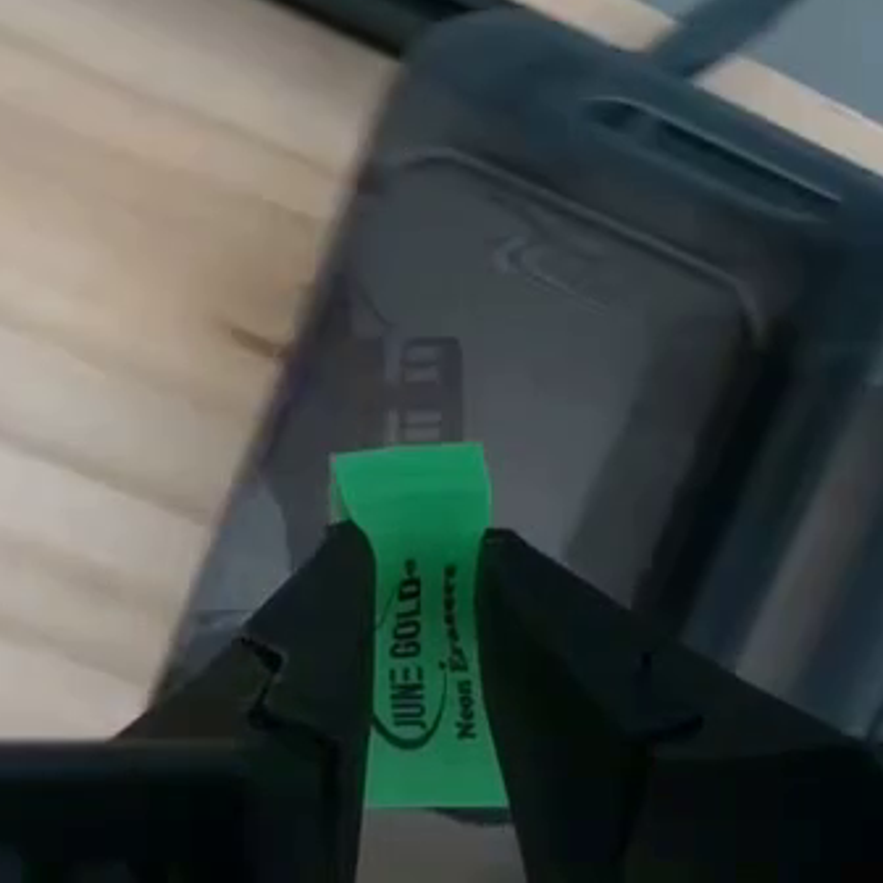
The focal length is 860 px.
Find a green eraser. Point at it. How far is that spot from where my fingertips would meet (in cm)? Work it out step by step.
Where the fingertips would meet: pixel (433, 561), depth ≈ 10.9 cm
Green eraser: pixel (419, 626), depth ≈ 10.3 cm
Forward = object depth - fingertip depth = 10.3 - 10.9 = -0.6 cm
Right of the fingertips ≈ -0.2 cm
Down from the fingertips ≈ 0.7 cm
Total distance = √(forward² + right² + down²) = √((-0.6)² + (-0.2)² + 0.7²) = 0.9 cm
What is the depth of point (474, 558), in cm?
10.3
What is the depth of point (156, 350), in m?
0.23
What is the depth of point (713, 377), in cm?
23.9
